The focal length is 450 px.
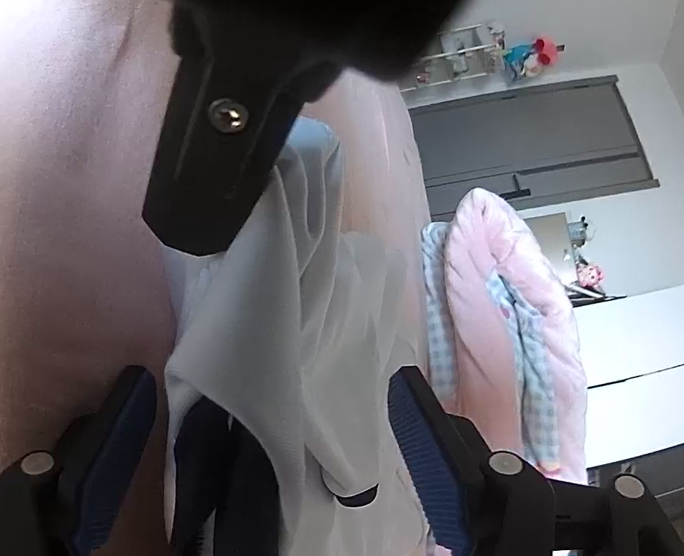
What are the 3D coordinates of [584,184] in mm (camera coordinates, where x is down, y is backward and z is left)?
(-557, -2551, -1562)

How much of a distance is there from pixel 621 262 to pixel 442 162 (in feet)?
4.331

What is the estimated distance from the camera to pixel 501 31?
7.536 feet

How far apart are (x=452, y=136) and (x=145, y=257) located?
302.6 centimetres

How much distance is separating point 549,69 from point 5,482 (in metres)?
3.316

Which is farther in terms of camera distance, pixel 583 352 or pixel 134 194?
pixel 583 352

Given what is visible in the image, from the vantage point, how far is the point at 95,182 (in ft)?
0.349

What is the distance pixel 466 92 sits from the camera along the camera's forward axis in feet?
9.155

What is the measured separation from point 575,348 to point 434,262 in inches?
15.20

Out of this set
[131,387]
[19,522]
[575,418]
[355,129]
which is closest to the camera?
[19,522]

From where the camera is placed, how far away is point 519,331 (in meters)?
0.925

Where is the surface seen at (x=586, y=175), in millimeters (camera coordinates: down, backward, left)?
(-620, -2555, -1590)

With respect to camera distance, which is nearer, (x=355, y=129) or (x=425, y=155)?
(x=355, y=129)

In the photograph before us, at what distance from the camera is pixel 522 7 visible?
2174mm

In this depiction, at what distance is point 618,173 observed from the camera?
2493mm

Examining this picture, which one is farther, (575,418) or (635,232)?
(635,232)

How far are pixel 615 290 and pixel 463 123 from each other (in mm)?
1472

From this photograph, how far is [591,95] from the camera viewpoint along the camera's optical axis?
2638mm

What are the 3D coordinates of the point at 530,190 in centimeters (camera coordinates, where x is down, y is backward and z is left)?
(-52.7, -265.8, -120.6)

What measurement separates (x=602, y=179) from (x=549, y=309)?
85.63 inches

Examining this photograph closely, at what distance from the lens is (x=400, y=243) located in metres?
0.721

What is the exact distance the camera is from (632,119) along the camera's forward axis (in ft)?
8.321

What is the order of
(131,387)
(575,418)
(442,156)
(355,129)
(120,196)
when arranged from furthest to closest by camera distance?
(442,156), (575,418), (355,129), (120,196), (131,387)
